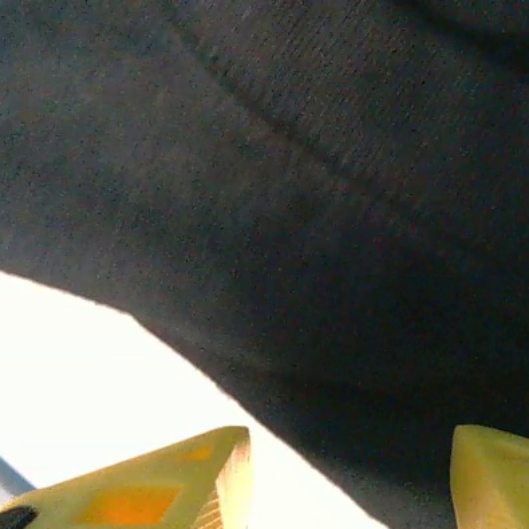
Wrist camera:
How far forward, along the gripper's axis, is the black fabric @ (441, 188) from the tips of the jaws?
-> 0.021 m.
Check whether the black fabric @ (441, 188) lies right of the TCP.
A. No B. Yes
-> B. Yes
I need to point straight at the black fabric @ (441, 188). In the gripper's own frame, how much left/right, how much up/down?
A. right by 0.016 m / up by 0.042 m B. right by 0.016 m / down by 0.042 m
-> A. right by 0.016 m / up by 0.042 m
